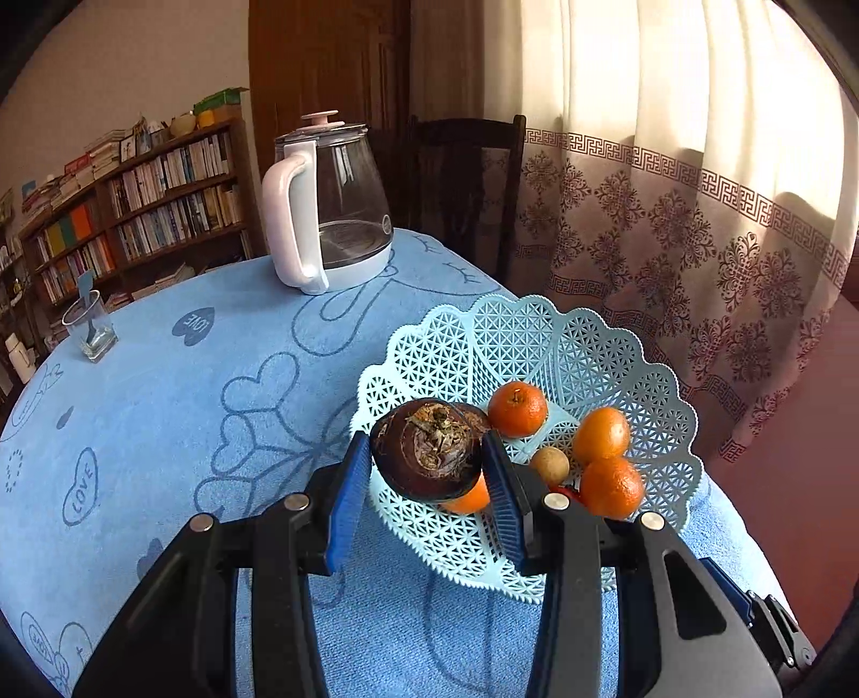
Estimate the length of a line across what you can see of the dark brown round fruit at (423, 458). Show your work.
Actual size ≈ 3.9 cm
Endpoints: (415, 501), (436, 398)
Size in the image = √((436 - 415)² + (501 - 398)²) = 105 px
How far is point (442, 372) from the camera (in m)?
0.243
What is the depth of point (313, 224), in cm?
30.7
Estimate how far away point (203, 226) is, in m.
1.266
